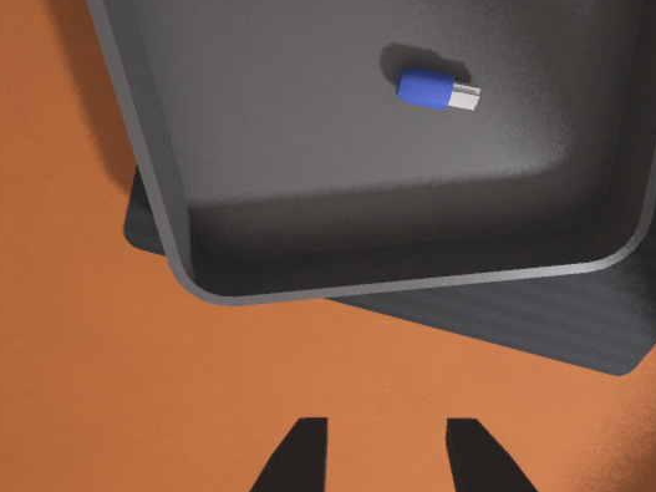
**If you measured straight from the spot at (337, 202) to the spot at (395, 343) with a ruler, what would you get? (Unit: m) Leave out the unit.**
0.12

**Figure out whether the plug at pixel (436, 90) or the spot at (337, 202) is nearer the camera.**
plug at pixel (436, 90)

**Guess how far the spot at (70, 70) is from the lens. (Unit: m) Leave out the unit.**
0.29

**How far are the tray at pixel (320, 44) and the plug at pixel (436, 90) from each other? (Unit: m) Leave out the unit.**
0.06

**Going by depth from the camera, is the spot at (395, 343) the nearer one relative to the tray at pixel (320, 44)? Reply YES or NO.**
NO

**Is the spot at (606, 293) farther from the camera than the spot at (560, 82)? Reply YES or NO.**
YES

**Distance of the spot at (218, 194) from the lens? (Unit: m) Leave out the unit.**
0.32

**distance camera the spot at (405, 248)
(Unit: m) Leave out the unit.**
0.34

